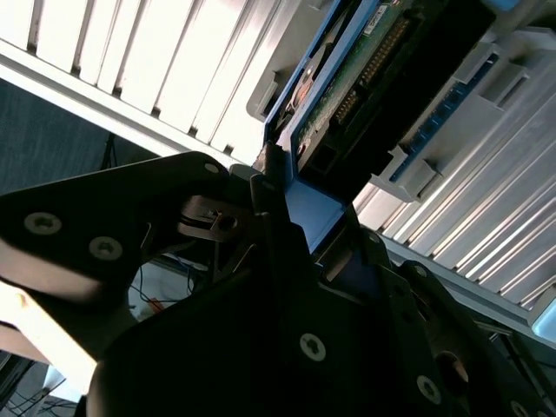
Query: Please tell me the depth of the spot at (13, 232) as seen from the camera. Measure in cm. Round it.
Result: Looks like 6 cm.
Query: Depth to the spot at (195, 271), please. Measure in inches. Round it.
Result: Depth: 49 in.
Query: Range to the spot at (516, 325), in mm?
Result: It's 476 mm away.
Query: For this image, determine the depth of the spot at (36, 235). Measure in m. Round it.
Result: I'd say 0.07 m.
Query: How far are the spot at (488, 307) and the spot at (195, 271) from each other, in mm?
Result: Best guess: 976 mm.
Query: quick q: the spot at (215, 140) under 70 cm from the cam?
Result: yep
